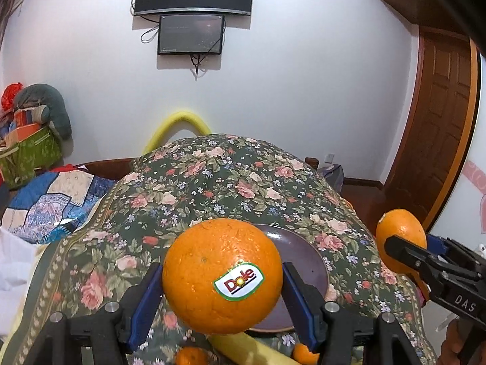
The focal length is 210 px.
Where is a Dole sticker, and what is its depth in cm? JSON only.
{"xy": [239, 281], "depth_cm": 8.8}
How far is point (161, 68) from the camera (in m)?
1.07
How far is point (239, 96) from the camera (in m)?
1.27
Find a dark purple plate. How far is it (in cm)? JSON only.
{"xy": [303, 261], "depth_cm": 31.0}
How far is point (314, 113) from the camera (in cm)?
138.8
